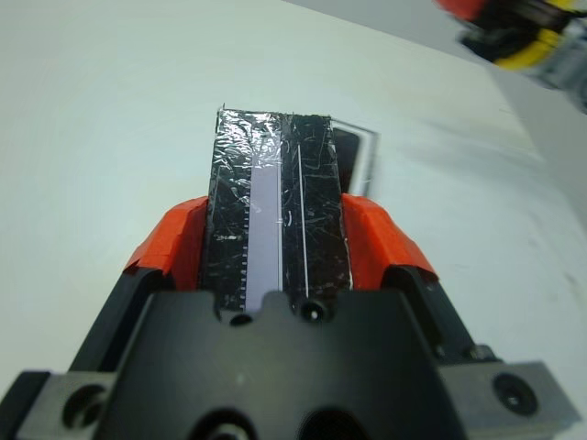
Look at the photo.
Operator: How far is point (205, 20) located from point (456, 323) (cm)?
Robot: Approximately 60.1cm
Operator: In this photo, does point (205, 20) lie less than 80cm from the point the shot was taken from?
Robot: Yep
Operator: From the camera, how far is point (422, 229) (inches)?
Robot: Approximately 7.7in
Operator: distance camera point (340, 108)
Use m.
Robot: Approximately 0.312m
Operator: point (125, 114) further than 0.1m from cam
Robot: Yep
